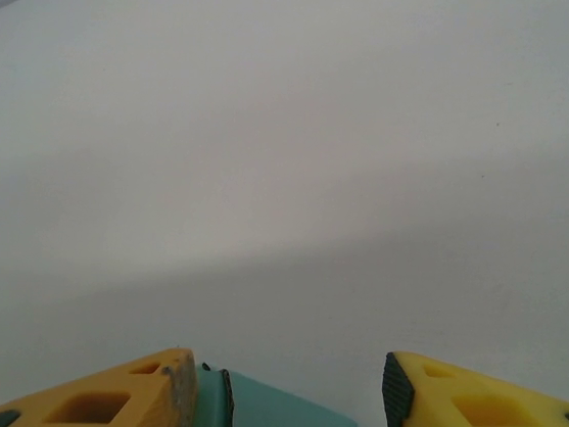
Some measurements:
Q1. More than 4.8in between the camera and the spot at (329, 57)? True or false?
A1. True

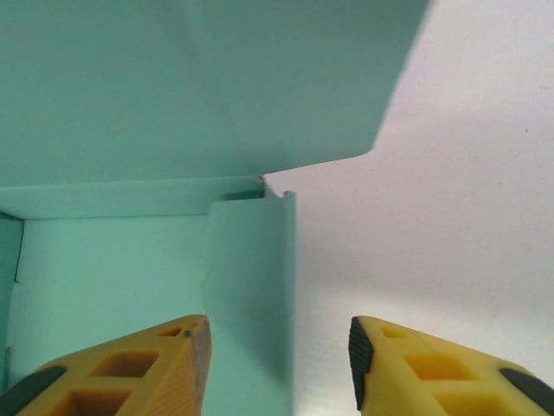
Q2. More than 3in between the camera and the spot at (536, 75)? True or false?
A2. True

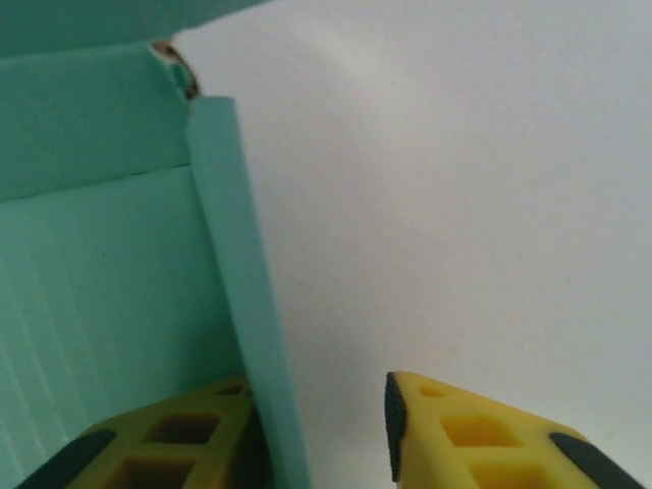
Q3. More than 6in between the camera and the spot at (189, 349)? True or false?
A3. False

